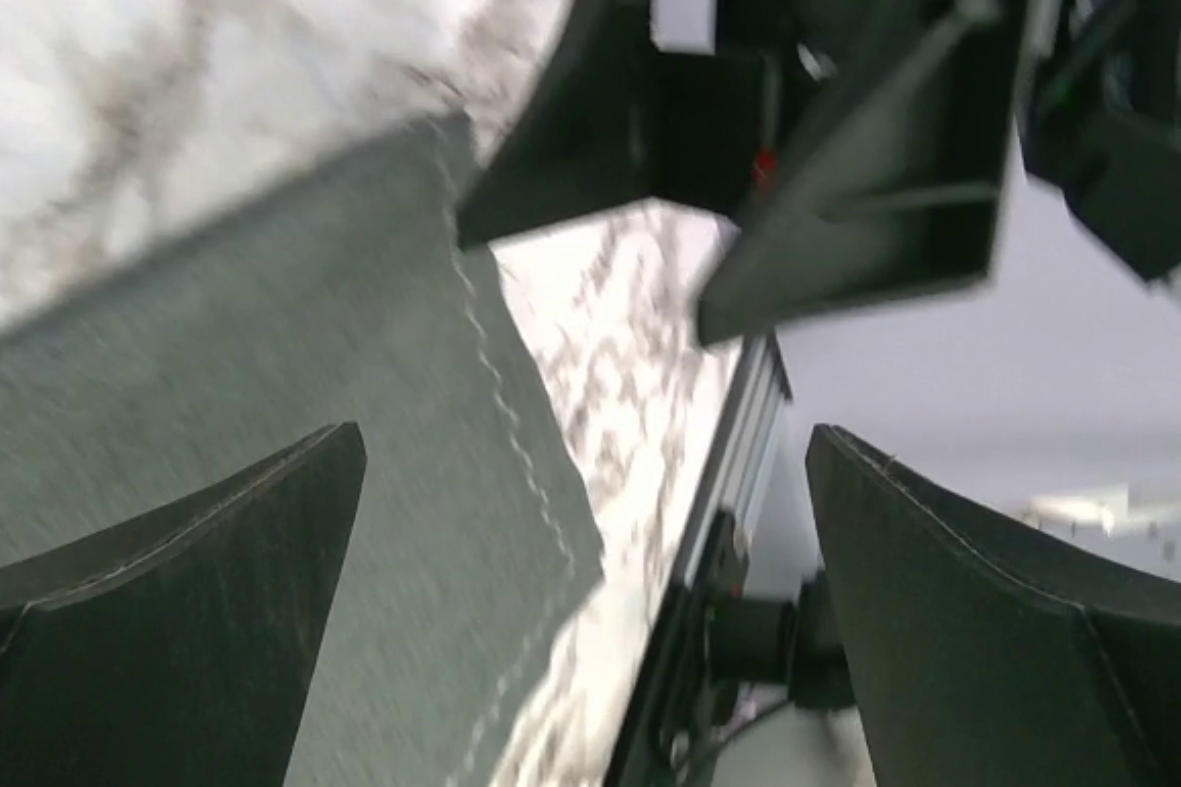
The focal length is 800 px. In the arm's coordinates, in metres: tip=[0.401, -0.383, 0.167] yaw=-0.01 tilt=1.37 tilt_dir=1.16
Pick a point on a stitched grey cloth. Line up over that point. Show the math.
Stitched grey cloth: at (321, 307)
Spot straight below the gripper: (112, 473)
Offset right in the picture ≈ 0.064 m
Offset up in the picture ≈ 0.064 m
Picture right, in the arm's axes = (cos(yaw), sin(yaw)) = (cos(-0.01), sin(-0.01)) = (1.000, -0.010)
Picture up, in the arm's axes = (-sin(yaw), cos(yaw)) = (0.010, 1.000)
Move = offset right × picture right + offset up × picture up = 0.064 × (1.000, -0.010) + 0.064 × (0.010, 1.000) = (0.065, 0.063) m
Goal = tip + move = (0.401, -0.383) + (0.065, 0.063) = (0.466, -0.320) m
Length of the move = √(0.065² + 0.063²) = 0.091 m
Already lined up (within 0.02 m)? 0.091 ≥ 0.02, so no
